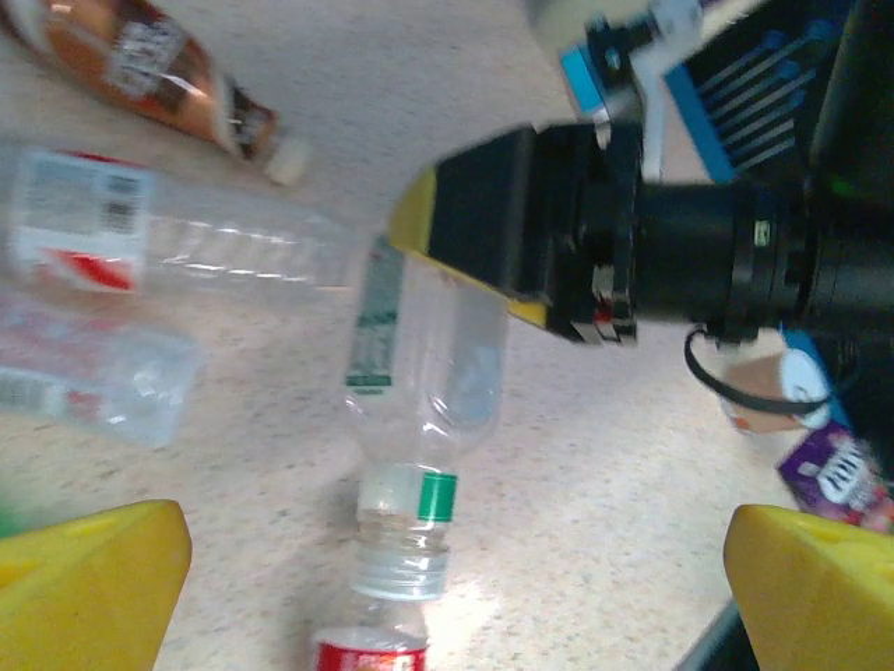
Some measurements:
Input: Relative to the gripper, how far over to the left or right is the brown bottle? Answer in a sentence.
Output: That's 16.1 cm to the left.
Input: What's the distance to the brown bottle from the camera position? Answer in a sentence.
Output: Its depth is about 27.9 cm.
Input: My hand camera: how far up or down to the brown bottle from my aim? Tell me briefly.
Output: 7.1 cm up in the wrist view.
